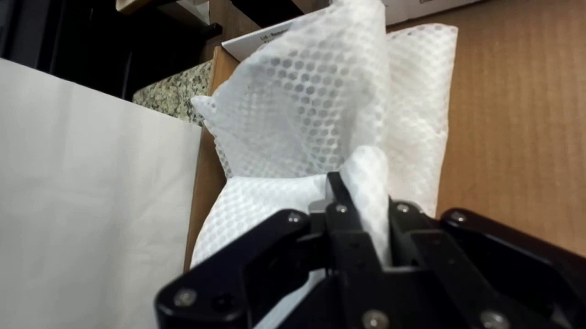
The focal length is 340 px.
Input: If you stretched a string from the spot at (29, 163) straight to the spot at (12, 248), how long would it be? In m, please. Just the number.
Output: 0.049
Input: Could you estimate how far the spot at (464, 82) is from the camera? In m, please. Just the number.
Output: 0.227
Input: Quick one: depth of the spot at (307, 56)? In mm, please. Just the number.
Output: 158
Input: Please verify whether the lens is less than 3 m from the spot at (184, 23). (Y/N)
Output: Y
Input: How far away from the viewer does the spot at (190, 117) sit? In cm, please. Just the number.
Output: 38.3
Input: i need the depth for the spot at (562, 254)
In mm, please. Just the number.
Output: 100
